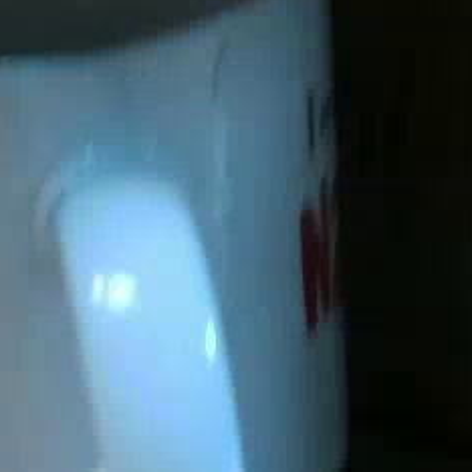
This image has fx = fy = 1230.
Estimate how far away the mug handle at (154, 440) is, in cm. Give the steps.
Physical size ≈ 1.6 cm
Opposite edges: (99, 450), (238, 427)
Apparent size = √((238 − 99)² + (450 − 427)²) = 141 px
Depth = focal length × physical size / apparent size = 1230 × 1.6 / 141 = 14.0 cm
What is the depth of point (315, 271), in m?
0.191
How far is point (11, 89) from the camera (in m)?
0.152
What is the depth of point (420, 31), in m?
0.209
